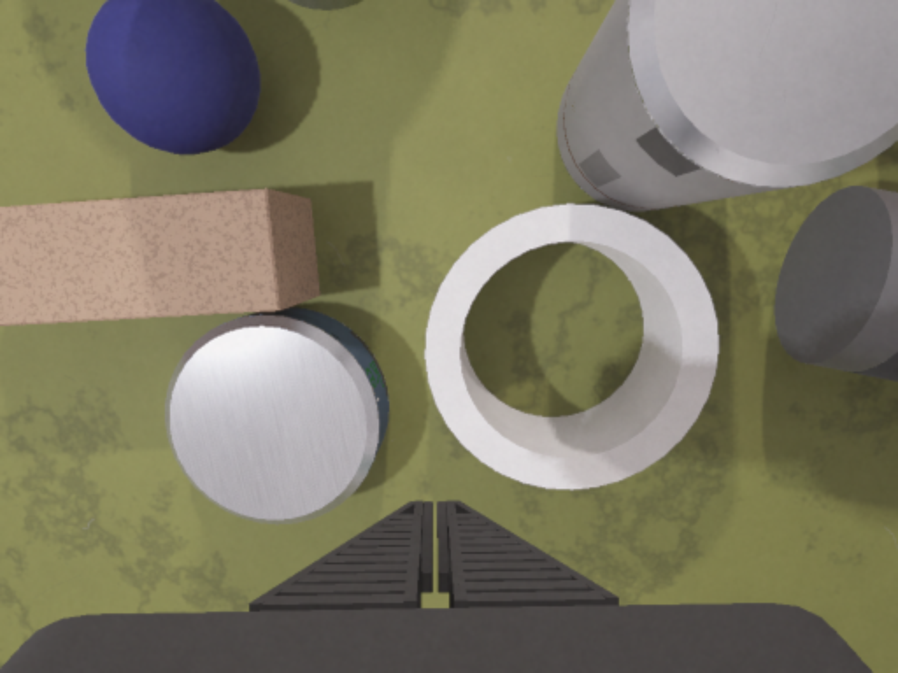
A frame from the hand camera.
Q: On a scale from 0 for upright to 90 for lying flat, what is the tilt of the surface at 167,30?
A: Around 66°
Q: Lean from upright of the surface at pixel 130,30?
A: Around 80°
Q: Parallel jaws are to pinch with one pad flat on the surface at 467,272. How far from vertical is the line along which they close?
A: Around 0°
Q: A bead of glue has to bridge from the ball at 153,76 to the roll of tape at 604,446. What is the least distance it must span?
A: Around 3.7 inches
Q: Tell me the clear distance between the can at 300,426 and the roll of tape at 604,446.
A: Around 1.0 inches
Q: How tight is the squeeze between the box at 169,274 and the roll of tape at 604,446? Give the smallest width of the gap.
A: Around 2.0 inches
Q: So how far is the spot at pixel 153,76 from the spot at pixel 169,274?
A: Around 2.5 inches
